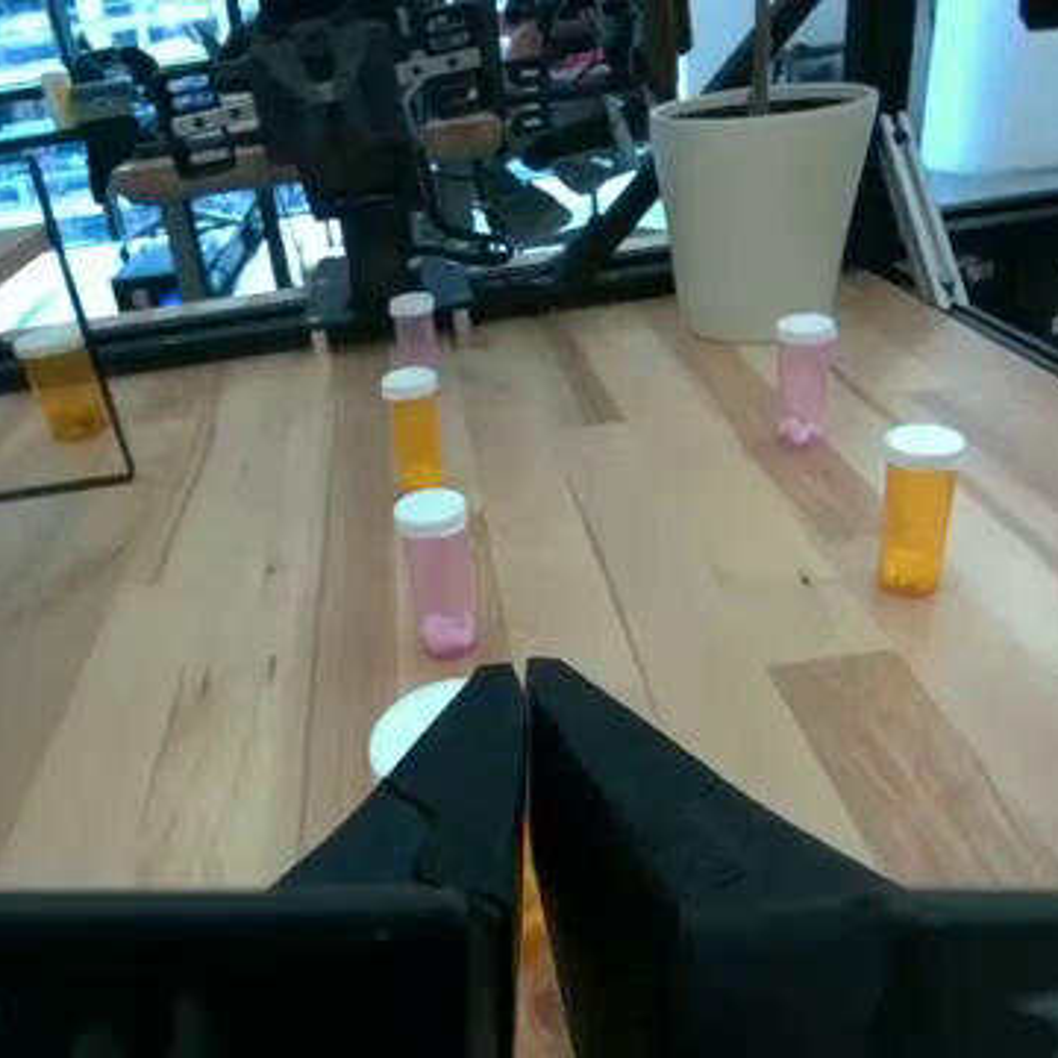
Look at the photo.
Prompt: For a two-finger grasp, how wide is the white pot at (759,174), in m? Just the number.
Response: 0.110

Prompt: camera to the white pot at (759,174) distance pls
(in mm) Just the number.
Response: 559

